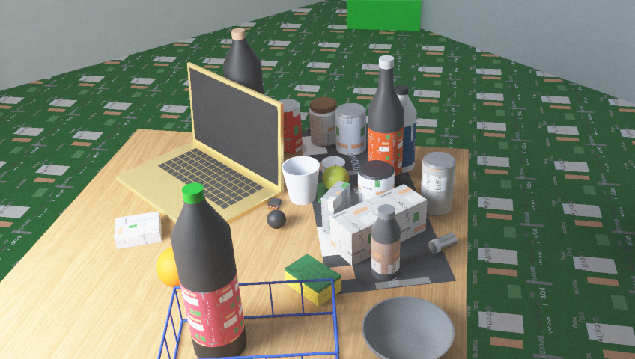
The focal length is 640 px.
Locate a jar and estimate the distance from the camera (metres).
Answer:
(323, 121), 1.558 metres

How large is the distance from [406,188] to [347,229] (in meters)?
0.177

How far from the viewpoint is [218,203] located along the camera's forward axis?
1394 mm

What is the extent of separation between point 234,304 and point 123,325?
0.820ft

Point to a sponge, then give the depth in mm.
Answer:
[313,271], 1155 mm

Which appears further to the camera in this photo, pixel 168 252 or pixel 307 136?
pixel 307 136

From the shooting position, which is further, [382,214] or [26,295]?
[26,295]

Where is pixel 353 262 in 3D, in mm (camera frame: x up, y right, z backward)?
(-157, 69, -1216)

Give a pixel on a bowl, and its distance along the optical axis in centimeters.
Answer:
(407, 329), 107.3 centimeters

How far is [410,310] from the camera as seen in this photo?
3.567 ft

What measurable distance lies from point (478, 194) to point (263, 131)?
170.7 cm

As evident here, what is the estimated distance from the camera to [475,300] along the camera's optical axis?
231.9cm

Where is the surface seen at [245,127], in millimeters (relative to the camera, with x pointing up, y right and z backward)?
(117, -162, -1444)

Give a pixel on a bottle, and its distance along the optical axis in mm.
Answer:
[208, 277], 935 mm

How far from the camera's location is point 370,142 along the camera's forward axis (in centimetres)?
137.3

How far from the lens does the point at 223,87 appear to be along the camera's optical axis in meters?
1.455

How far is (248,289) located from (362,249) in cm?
22.5

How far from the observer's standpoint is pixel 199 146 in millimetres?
1609

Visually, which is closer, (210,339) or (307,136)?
(210,339)

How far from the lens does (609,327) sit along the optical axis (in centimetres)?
218.3

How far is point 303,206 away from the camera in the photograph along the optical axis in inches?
54.73
